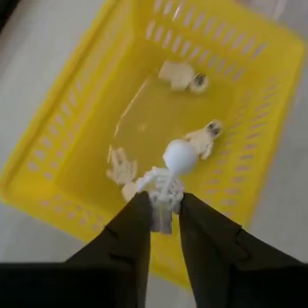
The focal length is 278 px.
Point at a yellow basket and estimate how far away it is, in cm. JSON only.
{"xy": [78, 128], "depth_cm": 17.2}
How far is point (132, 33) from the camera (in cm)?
19.2
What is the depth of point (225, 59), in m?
0.186
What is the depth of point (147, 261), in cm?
8.2
